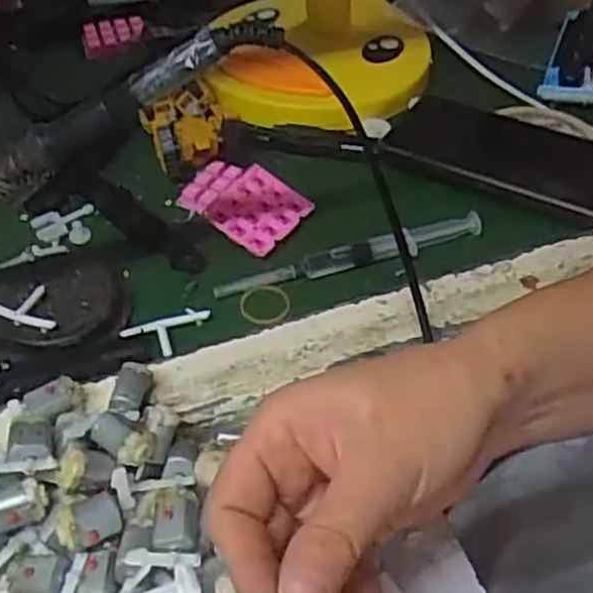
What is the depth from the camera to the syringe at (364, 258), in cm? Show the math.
Opposite edges: (214, 293), (482, 224)
Physical size across the line of sight ≈ 17.1 cm
Size in the image = √((482 − 214)² + (293 − 224)²) = 277 px
Focal length ≈ 770 px
Distance from the camera = focal length × physical size ÷ size in the image = 770 × 17.1 ÷ 277 = 47.5 cm
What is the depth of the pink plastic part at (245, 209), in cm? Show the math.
Opposite edges: (197, 172), (291, 232)
Physical size across the line of sight ≈ 7.4 cm
Size in the image = √((291 − 197)² + (232 − 172)²) = 112 px
Distance from the camera = focal length × physical size ÷ size in the image = 770 × 7.4 ÷ 112 = 50.9 cm
